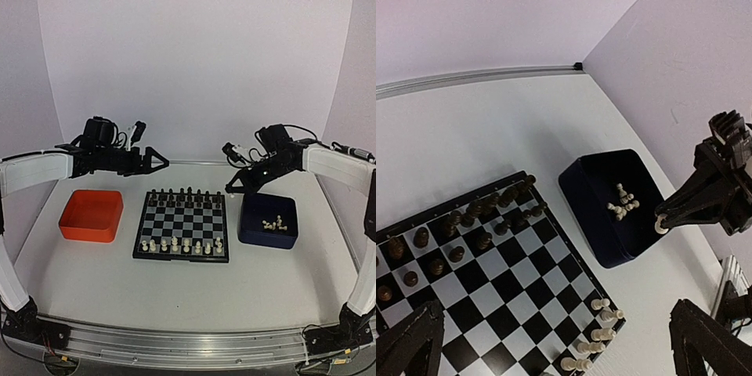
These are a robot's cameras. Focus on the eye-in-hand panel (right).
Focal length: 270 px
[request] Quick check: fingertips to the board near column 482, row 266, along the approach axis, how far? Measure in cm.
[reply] 16.3 centimetres.
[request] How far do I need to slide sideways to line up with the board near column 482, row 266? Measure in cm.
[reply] 8.7 centimetres left.
